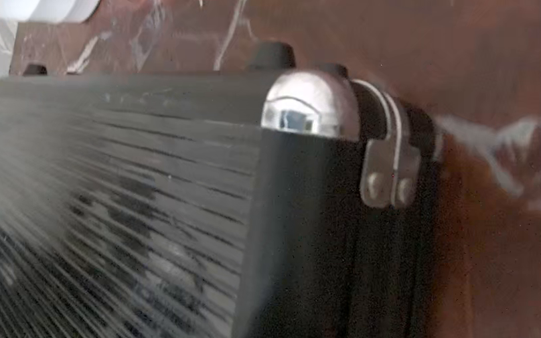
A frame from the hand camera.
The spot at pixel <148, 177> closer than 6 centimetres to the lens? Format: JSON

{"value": false}

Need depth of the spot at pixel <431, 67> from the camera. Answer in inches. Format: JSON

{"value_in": 5.5}

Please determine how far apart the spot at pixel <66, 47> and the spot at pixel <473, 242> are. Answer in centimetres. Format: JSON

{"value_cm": 37.5}

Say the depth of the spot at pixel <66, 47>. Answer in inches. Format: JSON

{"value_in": 15.4}

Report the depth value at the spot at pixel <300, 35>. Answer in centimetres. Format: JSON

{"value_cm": 18.3}

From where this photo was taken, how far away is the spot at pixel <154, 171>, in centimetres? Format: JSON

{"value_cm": 14.7}

